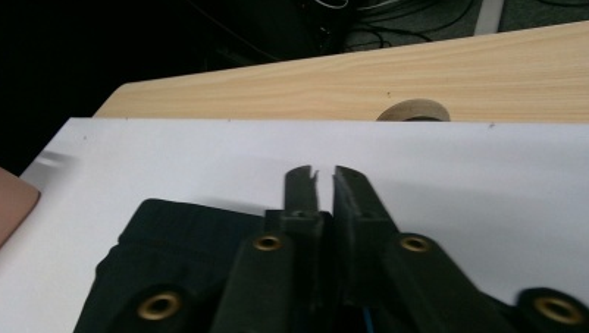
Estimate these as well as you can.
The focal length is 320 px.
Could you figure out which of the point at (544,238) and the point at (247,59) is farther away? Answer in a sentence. In terms of distance to the camera, between the point at (544,238) and the point at (247,59) the larger belongs to the point at (247,59).
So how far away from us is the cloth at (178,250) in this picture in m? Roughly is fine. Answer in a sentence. The camera is separated from the cloth at (178,250) by 0.16 m.
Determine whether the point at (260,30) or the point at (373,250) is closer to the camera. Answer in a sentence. For the point at (260,30) versus the point at (373,250), closer to the camera is the point at (373,250).
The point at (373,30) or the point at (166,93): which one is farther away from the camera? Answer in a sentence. Comparing the point at (373,30) with the point at (166,93), the object at greater depth is the point at (373,30).
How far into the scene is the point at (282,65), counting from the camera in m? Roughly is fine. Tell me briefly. The point at (282,65) is at a depth of 0.34 m.
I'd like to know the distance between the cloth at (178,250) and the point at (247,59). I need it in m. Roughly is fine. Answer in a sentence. Measured point to point, the cloth at (178,250) and the point at (247,59) are 1.42 m apart.
